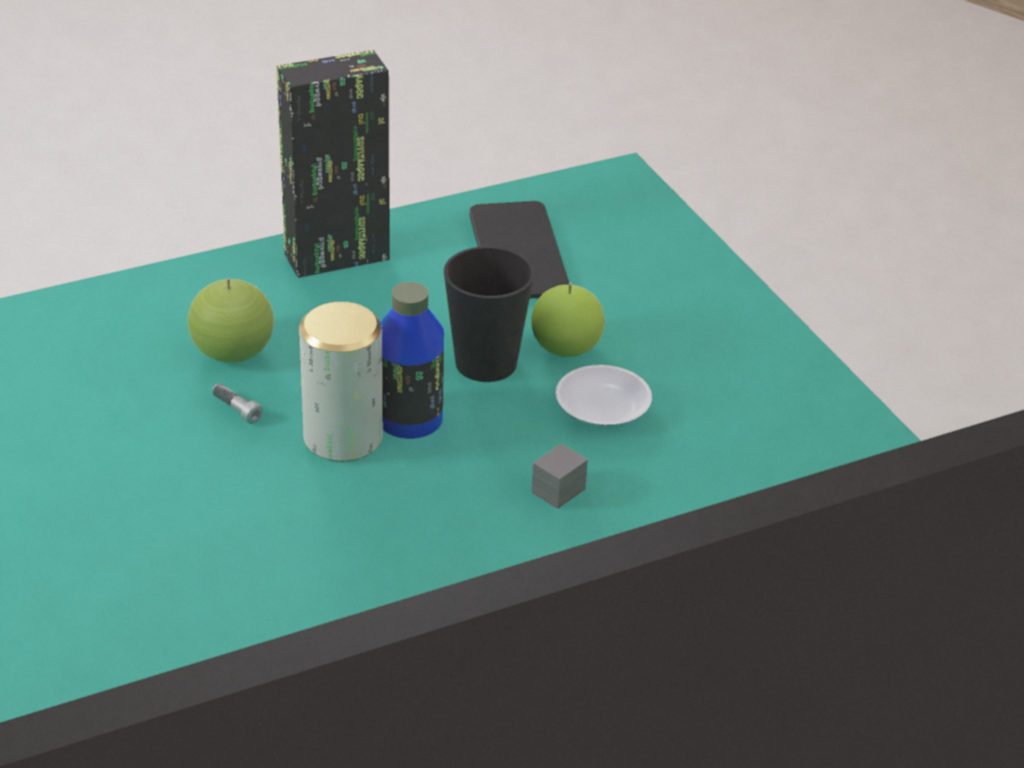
dist the can @ (341, 381) to the block @ (559, 476):
0.2m
viewer distance to the block @ (559, 476):
1.6m
the cup @ (487, 309) distance to camera:
1.7m
point (14, 499) to the cup @ (487, 309) dist:
0.4m
